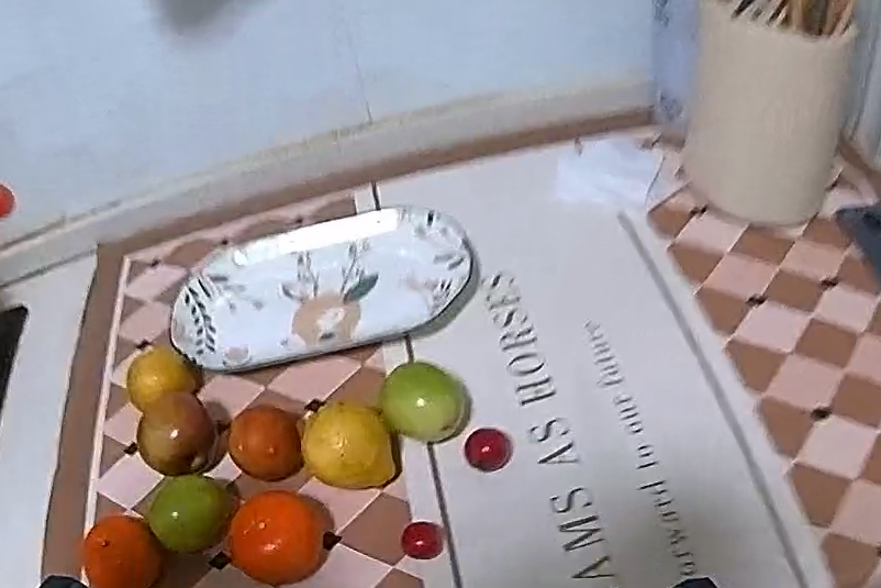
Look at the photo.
the yellow lemon seen at (347, 447) width estimate ... 6.2 cm
longest side of the plate seen at (366, 279) ... 28.0 cm
range to the plate seen at (366, 279) ... 61.1 cm
